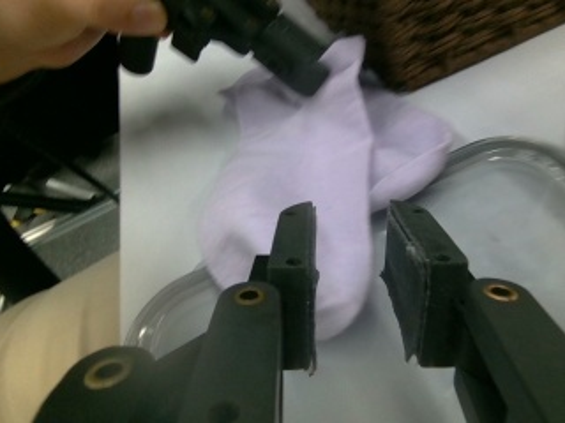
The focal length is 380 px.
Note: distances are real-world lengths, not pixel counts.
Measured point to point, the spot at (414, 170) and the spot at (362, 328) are 72 mm apart.
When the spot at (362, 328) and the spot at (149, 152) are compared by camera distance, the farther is the spot at (149, 152).
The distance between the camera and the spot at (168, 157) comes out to 255 mm.
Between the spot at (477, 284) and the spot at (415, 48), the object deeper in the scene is the spot at (415, 48).
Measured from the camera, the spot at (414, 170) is 163 mm away.
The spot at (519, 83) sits 192 mm from the camera.
